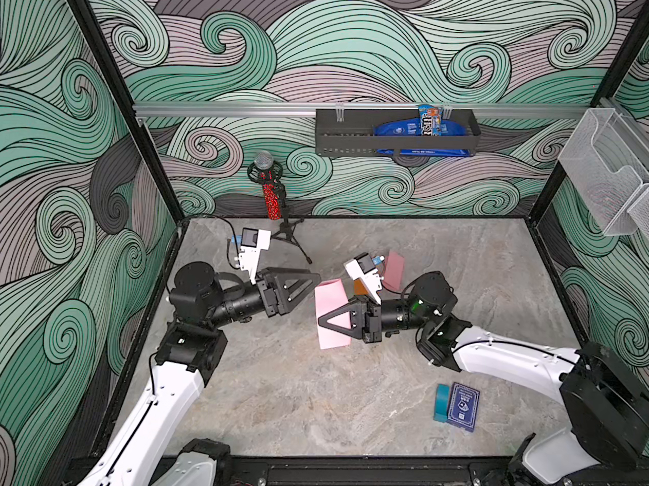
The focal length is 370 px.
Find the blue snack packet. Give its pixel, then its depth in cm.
(430, 123), 91.7 cm
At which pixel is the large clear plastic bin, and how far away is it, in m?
(606, 166), 0.801 m
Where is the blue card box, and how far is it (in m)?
(465, 400), 0.839 m
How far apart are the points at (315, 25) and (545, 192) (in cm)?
84.7
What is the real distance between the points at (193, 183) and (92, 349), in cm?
55.5
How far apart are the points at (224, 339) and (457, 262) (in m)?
0.77
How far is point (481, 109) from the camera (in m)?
0.97
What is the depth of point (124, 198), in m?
0.98
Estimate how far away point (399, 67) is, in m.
0.91
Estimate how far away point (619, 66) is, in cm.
87.0
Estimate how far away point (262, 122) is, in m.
1.03
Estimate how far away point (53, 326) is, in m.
0.73
